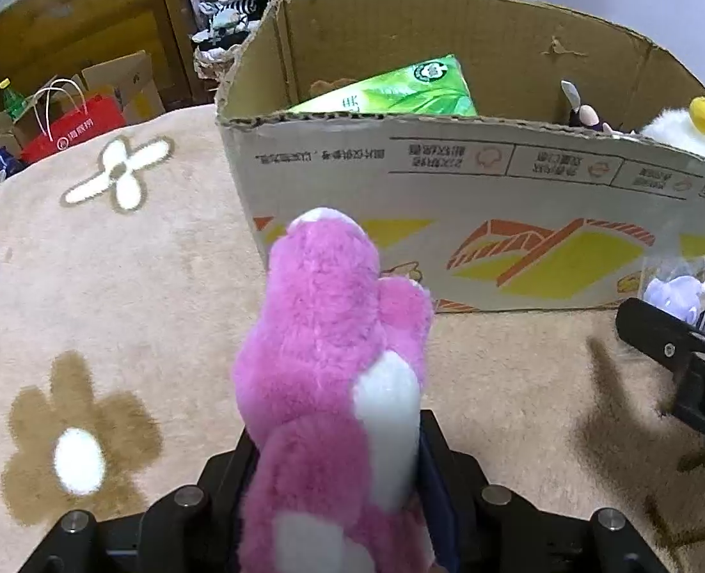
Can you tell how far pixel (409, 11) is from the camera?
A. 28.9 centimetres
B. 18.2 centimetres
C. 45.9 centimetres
B
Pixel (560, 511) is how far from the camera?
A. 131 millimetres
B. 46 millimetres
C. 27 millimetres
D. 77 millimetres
A
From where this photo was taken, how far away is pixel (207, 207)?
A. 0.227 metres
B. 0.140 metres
A
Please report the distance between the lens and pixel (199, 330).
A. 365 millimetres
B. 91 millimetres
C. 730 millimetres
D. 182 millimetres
D
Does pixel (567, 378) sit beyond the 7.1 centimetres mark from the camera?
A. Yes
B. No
A
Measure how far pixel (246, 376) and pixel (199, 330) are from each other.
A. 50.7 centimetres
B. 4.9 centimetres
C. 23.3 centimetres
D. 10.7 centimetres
D
